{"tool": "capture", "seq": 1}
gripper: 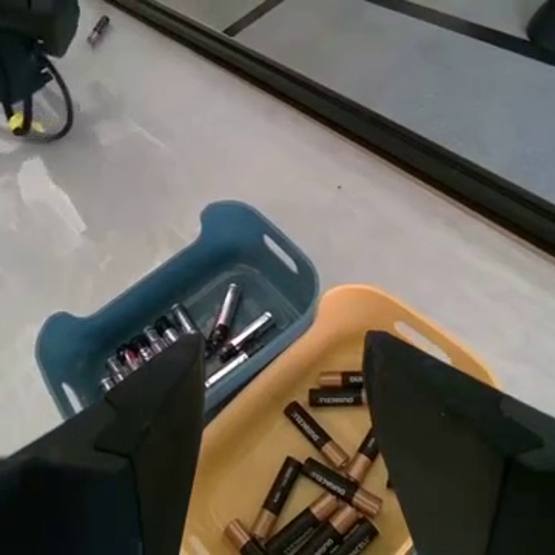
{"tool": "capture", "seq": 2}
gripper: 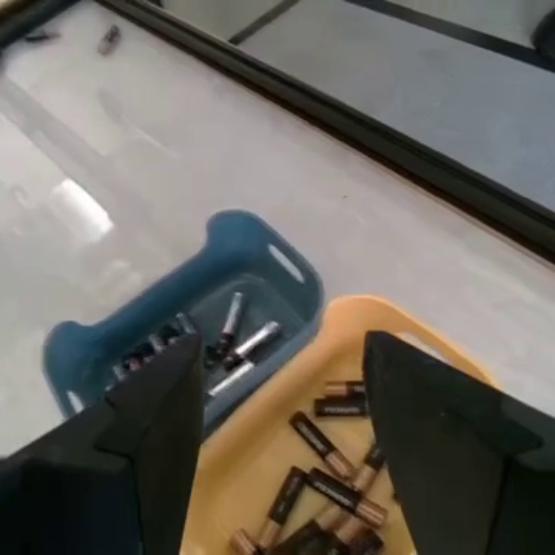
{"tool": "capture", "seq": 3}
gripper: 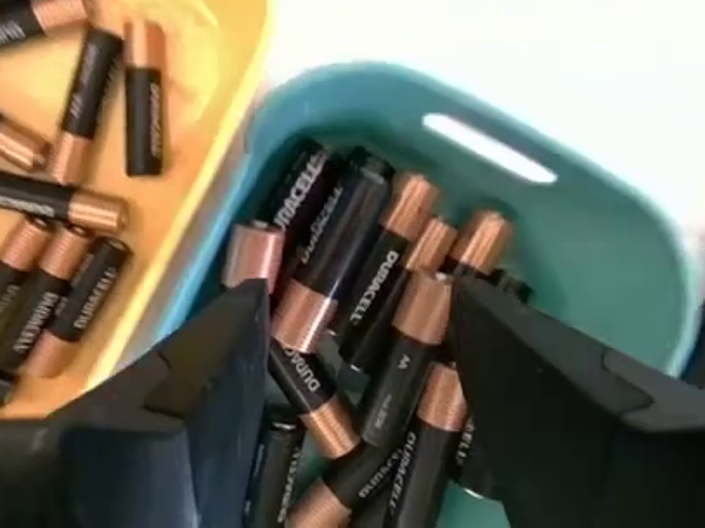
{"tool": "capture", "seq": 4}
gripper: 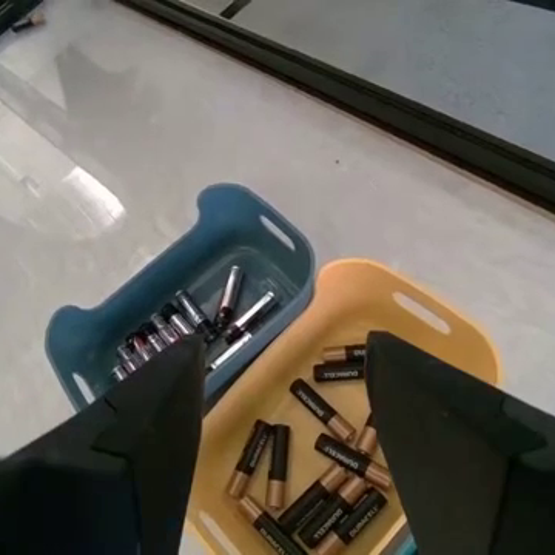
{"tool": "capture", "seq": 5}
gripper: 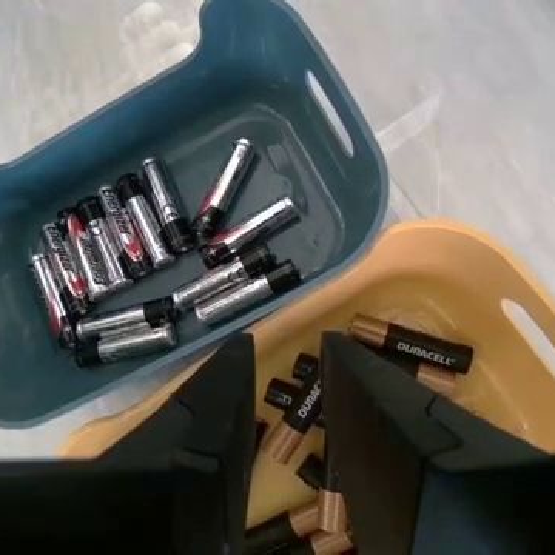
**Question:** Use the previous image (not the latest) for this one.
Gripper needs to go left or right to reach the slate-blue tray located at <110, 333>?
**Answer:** Left

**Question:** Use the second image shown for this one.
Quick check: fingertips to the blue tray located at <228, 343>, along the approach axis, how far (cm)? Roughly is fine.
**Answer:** 19cm

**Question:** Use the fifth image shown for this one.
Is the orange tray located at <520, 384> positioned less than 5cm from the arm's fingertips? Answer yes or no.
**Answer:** No

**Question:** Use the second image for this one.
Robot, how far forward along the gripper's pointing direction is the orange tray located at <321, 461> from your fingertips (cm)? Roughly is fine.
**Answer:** 12cm

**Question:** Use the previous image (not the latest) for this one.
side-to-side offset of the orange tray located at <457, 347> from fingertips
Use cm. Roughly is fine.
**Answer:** Right by 10cm

